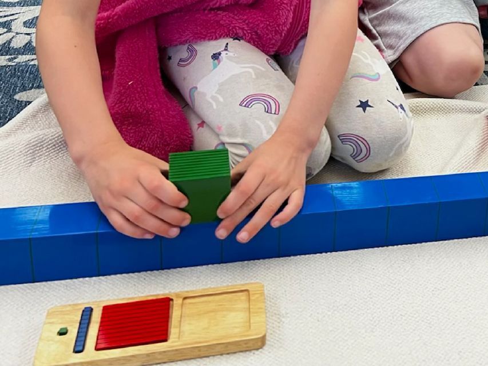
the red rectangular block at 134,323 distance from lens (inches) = 24.3
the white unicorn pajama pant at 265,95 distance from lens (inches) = 30.7
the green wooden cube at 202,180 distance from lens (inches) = 24.3
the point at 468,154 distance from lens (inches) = 31.7
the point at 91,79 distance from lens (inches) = 27.8
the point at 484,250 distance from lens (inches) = 27.5
